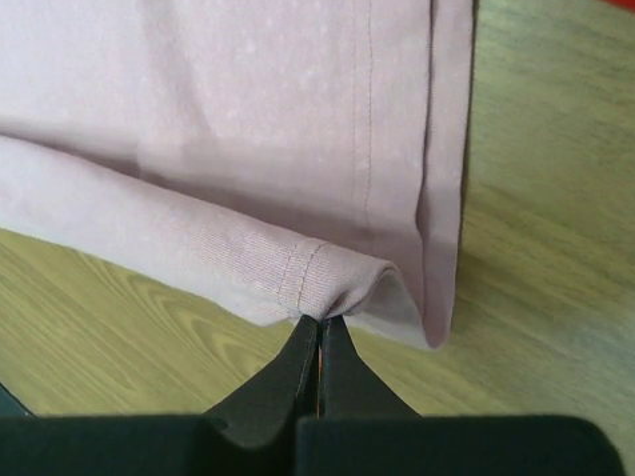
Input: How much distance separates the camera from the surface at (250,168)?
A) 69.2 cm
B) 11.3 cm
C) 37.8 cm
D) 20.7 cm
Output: D
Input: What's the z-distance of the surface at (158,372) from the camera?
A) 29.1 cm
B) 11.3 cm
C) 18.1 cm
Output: A
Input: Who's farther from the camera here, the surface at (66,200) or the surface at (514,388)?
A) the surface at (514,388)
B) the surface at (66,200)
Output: B
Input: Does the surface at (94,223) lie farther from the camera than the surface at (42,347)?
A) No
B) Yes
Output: A
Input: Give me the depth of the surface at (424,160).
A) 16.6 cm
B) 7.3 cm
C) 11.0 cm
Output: A
